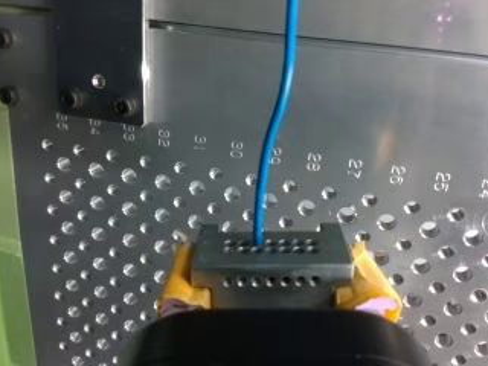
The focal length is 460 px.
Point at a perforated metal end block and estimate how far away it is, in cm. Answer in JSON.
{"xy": [285, 273], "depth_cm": 11.3}
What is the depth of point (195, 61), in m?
0.223
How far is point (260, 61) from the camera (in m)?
0.216
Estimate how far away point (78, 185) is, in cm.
26.5
